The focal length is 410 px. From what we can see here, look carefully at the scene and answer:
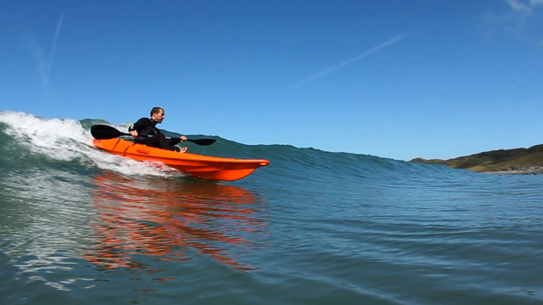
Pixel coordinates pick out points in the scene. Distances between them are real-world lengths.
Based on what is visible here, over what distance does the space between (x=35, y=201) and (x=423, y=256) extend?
4.46m

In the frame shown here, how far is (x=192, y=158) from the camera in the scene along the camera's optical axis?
28.0 ft

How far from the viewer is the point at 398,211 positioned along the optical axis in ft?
17.4

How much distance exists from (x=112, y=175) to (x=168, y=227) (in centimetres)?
508

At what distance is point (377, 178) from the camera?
13.6 m

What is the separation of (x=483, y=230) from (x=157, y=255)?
2.81 m

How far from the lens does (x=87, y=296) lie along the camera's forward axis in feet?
7.00

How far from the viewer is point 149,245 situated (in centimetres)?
323

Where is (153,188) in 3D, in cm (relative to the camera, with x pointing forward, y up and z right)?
(726, -64, -206)

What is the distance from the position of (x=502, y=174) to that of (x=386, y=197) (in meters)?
13.6

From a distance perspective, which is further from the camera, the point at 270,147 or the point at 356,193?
the point at 270,147

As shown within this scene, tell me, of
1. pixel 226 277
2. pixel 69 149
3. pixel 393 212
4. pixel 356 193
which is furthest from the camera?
pixel 69 149

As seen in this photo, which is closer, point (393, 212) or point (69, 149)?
point (393, 212)

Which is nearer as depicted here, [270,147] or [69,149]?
[69,149]

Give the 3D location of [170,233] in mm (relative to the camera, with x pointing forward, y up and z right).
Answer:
(3664, -717, -890)

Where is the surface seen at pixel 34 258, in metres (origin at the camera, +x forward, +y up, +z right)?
(2.74, -0.70, -1.57)

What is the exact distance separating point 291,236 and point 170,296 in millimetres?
1697

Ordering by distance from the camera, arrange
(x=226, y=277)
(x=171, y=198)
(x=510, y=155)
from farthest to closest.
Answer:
(x=510, y=155) → (x=171, y=198) → (x=226, y=277)

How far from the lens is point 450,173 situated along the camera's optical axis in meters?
18.6

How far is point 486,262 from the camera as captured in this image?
8.71ft

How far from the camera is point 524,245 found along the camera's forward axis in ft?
9.95

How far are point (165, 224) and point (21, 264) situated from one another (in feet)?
5.15

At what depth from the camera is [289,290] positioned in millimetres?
2195
